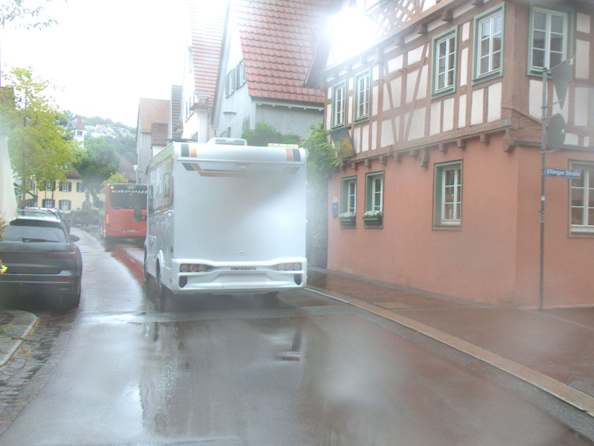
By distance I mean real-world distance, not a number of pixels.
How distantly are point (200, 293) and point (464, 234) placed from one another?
17.9ft

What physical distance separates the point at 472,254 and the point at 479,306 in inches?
58.8

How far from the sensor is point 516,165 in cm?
1189

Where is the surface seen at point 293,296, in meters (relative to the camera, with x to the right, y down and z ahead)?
(-0.05, 1.12, 11.27)

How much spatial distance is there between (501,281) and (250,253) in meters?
4.53

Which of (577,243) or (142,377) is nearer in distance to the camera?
(142,377)

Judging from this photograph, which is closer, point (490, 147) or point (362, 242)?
point (490, 147)

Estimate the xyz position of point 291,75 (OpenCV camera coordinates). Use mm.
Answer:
(-224, -5692, 28404)

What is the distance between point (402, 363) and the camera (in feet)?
24.5

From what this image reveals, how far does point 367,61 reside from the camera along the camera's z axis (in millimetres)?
17467

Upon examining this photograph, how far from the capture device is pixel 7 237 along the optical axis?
34.9ft

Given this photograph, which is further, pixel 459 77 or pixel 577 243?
pixel 459 77

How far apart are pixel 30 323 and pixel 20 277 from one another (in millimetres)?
680

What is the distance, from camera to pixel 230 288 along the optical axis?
11103 millimetres

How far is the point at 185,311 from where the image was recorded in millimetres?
10921

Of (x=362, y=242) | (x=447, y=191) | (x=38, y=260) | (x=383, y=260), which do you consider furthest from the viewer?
(x=362, y=242)

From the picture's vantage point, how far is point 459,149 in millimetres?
13654

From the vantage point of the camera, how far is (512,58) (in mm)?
11936

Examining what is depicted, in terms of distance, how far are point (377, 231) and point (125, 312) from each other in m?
7.59

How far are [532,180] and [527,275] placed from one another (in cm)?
156

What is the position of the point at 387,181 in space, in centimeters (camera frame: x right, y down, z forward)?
(217, -95, 1663)

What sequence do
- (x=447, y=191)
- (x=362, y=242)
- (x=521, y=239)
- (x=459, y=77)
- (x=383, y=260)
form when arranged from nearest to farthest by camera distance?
(x=521, y=239) < (x=459, y=77) < (x=447, y=191) < (x=383, y=260) < (x=362, y=242)

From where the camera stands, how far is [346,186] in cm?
1929
